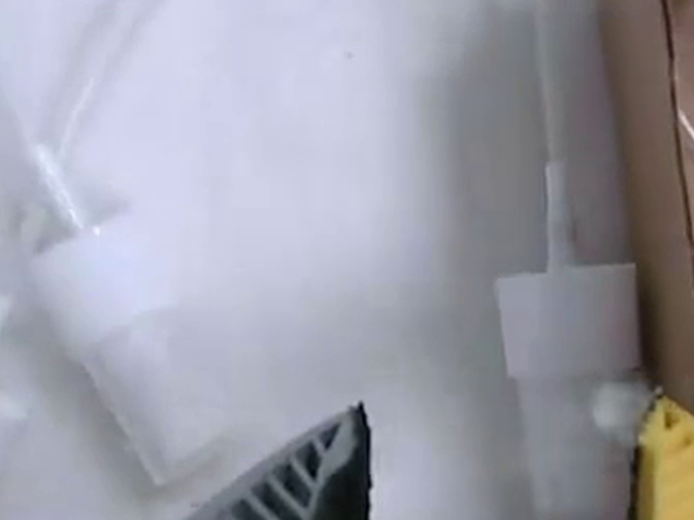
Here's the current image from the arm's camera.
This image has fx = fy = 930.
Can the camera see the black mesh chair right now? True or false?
False.
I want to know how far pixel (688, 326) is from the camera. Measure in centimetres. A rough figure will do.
About 13 centimeters.
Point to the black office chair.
I don't see the black office chair anywhere in the frame.
